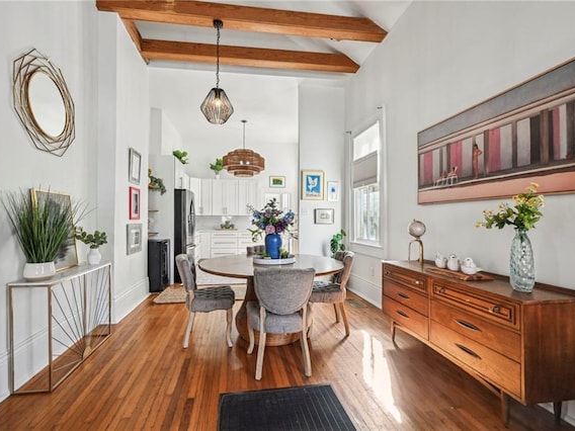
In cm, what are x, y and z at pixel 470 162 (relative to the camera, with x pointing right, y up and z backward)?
(149, 44, -252)

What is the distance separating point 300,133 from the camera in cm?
526

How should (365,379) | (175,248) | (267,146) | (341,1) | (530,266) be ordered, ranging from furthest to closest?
(267,146) > (175,248) > (341,1) > (365,379) > (530,266)

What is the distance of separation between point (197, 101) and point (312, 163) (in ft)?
8.66

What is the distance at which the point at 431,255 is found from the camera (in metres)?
3.02

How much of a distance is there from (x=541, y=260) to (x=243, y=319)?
2.38 m

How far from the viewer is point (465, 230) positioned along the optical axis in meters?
2.59

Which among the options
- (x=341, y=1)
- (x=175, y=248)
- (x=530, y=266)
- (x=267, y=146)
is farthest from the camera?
(x=267, y=146)

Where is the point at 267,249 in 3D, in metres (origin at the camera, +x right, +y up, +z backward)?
(-0.20, -0.34, -2.98)

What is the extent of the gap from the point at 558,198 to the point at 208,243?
7201 mm

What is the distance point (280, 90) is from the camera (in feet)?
18.0

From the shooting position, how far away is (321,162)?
530 cm

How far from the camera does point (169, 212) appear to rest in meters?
5.40

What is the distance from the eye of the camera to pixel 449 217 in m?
2.77

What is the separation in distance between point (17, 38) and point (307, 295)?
2814 millimetres

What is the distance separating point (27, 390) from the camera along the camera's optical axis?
2.01 meters

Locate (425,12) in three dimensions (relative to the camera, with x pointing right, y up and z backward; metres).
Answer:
(1.41, 2.08, -3.14)

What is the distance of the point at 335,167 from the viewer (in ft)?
17.5

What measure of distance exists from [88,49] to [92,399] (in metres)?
3.37

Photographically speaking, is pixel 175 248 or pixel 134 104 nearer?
pixel 134 104

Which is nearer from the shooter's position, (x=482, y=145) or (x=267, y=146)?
(x=482, y=145)

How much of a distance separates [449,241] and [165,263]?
163 inches

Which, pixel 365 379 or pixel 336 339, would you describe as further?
pixel 336 339
